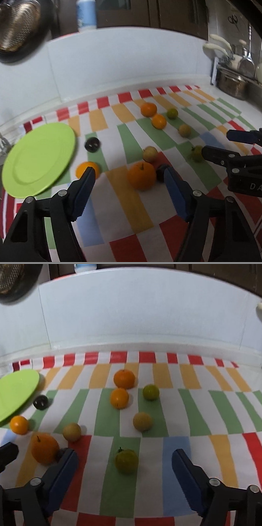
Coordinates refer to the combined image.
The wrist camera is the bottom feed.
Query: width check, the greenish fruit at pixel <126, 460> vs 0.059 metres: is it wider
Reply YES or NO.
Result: NO
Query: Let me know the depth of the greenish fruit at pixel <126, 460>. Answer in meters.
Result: roughly 0.167 metres
